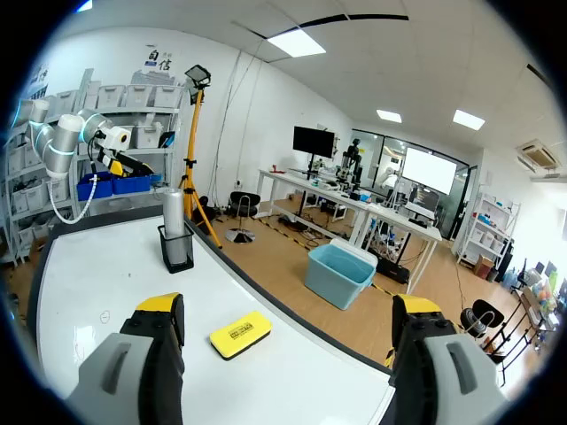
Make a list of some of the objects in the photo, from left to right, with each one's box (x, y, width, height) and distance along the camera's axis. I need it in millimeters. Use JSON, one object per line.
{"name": "white storage bin", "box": [135, 122, 28, 27], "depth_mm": 1312}
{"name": "white storage bin", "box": [154, 86, 28, 22], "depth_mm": 1283}
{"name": "black wire mesh holder", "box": [158, 223, 36, 51], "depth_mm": 382}
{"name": "yellow tripod", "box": [179, 89, 43, 159], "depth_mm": 1740}
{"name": "yellow whiteboard eraser", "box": [209, 312, 63, 48], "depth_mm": 240}
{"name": "black monitor", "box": [293, 127, 42, 31], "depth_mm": 2396}
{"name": "light blue plastic bin", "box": [305, 244, 71, 66], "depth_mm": 1318}
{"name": "white table", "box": [356, 204, 86, 89], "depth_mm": 1287}

